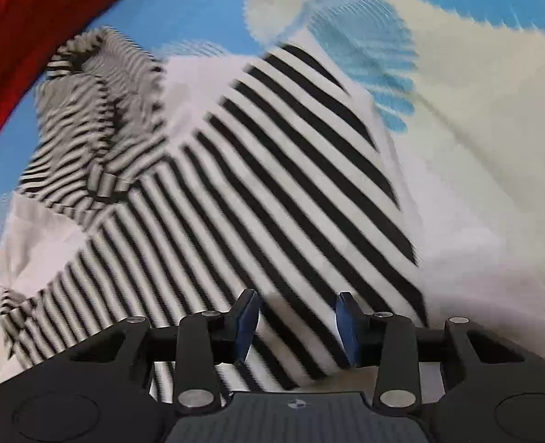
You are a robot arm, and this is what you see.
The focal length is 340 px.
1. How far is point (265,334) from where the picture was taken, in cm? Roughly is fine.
19 cm
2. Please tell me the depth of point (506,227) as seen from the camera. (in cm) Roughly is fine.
16 cm
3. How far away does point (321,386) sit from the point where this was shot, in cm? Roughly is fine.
16 cm
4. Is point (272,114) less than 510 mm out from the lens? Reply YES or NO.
YES
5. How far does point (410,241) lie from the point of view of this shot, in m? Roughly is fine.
0.17 m
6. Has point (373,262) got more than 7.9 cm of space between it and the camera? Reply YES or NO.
YES
